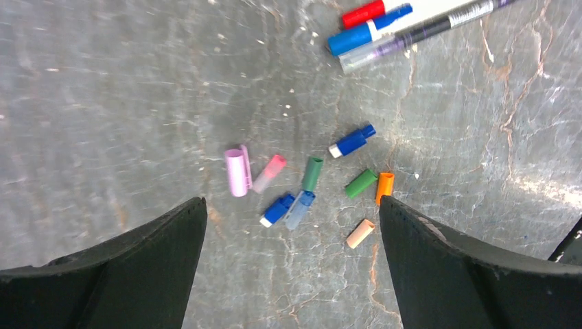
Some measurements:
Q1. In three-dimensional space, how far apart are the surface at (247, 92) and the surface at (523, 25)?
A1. around 21.8 cm

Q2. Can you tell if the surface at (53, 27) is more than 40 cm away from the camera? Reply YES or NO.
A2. NO

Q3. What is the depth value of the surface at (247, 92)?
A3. around 25.2 cm

